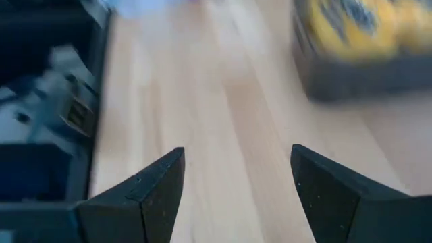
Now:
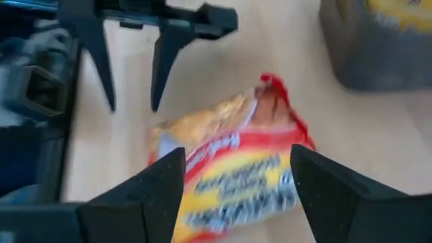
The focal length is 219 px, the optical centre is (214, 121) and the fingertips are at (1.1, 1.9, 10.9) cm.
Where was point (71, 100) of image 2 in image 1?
[95, 125]
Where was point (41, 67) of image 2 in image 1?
[75, 96]
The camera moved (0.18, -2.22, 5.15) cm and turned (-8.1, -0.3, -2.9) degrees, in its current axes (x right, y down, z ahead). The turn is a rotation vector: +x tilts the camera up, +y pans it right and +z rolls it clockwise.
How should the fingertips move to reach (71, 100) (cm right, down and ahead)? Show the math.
Same point in image 1: (95, 125)
Lens distortion: small
With the camera's turn undone = (95, 125) rotated by (8.1, 0.3, 2.9) degrees = (96, 88)
Shift in x = 96 - 71 = 25 px
Pixels from centre = 96 - 214 = -118 px
Depth = (focal length · move right - pixels from centre · move ahead) / shift = (219 · 0.18 - (-118) · 5.15) / 25 = (39.42 - (-607.7)) / 25 = 647.12 / 25 = 25.9 cm
Right of the camera ≈ -17.1 cm
Down from the camera ≈ -2.5 cm
Offset = (right, down, depth) - fingertips = (-17.1, -2.5, 25.9) - (1.1, 1.9, 10.9) = (-18.2, -4.4, 15.0) cm
Between the fingers? no
